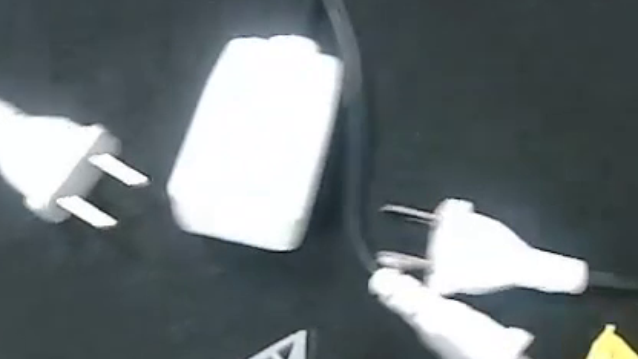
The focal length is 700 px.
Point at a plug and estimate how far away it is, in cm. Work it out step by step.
Position in the image: (52, 158)
Edge pixels: (11, 184), (73, 122)
Apparent size = √((73 − 11)² + (184 − 122)²) = 88 px
Actual size ≈ 2.1 cm
Depth = focal length × actual size ÷ apparent size = 700 × 2.1 ÷ 88 = 16.7 cm
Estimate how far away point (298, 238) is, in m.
0.17
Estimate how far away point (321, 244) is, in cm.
18.2
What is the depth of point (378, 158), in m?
0.19
